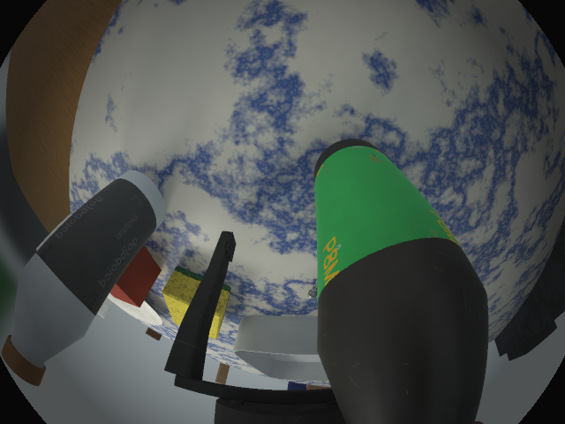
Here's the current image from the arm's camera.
> Which of the sponge @ column 184, row 293 and the bin @ column 281, row 341 is at the front, depth-wise?
sponge
> The bolt @ column 313, row 291 closer than 9 centimetres to the lens? Write 1 for yes and 0 for no.
0
> Where along the depth axis is the point at column 238, row 51, counting from the camera, in centimetres? Digits only.
7.8
> Depth check: which is nearer the camera, the point at column 373, row 102 or the bottle @ column 394, row 297?
bottle @ column 394, row 297
